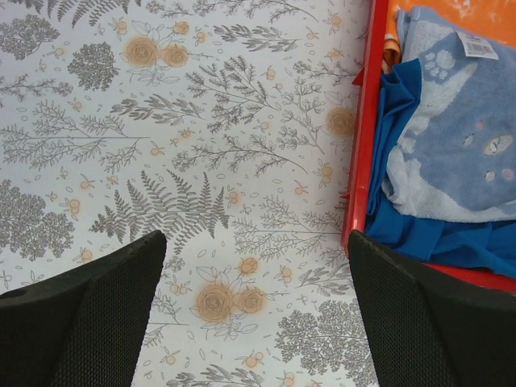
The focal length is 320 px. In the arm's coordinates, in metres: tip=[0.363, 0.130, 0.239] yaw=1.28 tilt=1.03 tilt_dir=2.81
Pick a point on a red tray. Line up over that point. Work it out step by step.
Red tray: at (368, 80)
Going straight down, the gripper lands at: (245, 244)
Offset right in the image ≈ 0.123 m
Offset up in the image ≈ 0.166 m
Image right, in the arm's axes = (cos(yaw), sin(yaw)) = (cos(1.28), sin(1.28)) = (0.287, 0.958)
Image up, in the arm's axes = (-sin(yaw), cos(yaw)) = (-0.958, 0.287)
Move = offset right × image right + offset up × image up = 0.123 × (0.287, 0.958) + 0.166 × (-0.958, 0.287) = (-0.124, 0.165) m
Goal = tip + move = (0.363, 0.130) + (-0.124, 0.165) = (0.239, 0.295) m
Length of the move = √((-0.124)² + 0.165²) = 0.206 m
Lined up already (within 0.02 m)? 0.206 ≥ 0.02, so no
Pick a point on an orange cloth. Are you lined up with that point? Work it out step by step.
Orange cloth: at (488, 18)
Going straight down, the gripper lands at: (245, 244)
Offset right in the image ≈ 0.293 m
Offset up in the image ≈ 0.273 m
Image right, in the arm's axes = (cos(yaw), sin(yaw)) = (cos(1.28), sin(1.28)) = (0.287, 0.958)
Image up, in the arm's axes = (-sin(yaw), cos(yaw)) = (-0.958, 0.287)
Move = offset right × image right + offset up × image up = 0.293 × (0.287, 0.958) + 0.273 × (-0.958, 0.287) = (-0.177, 0.359) m
Goal = tip + move = (0.363, 0.130) + (-0.177, 0.359) = (0.186, 0.489) m
Length of the move = √((-0.177)² + 0.359²) = 0.400 m
Lined up (within 0.02 m)? 0.400 ≥ 0.02, so no
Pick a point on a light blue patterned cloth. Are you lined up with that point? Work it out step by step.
Light blue patterned cloth: at (452, 163)
Going straight down, the gripper lands at: (245, 244)
Offset right in the image ≈ 0.230 m
Offset up in the image ≈ 0.090 m
Image right, in the arm's axes = (cos(yaw), sin(yaw)) = (cos(1.28), sin(1.28)) = (0.287, 0.958)
Image up, in the arm's axes = (-sin(yaw), cos(yaw)) = (-0.958, 0.287)
Move = offset right × image right + offset up × image up = 0.230 × (0.287, 0.958) + 0.090 × (-0.958, 0.287) = (-0.020, 0.246) m
Goal = tip + move = (0.363, 0.130) + (-0.020, 0.246) = (0.343, 0.376) m
Length of the move = √((-0.020)² + 0.246²) = 0.247 m
Lined up (within 0.02 m)? 0.247 ≥ 0.02, so no
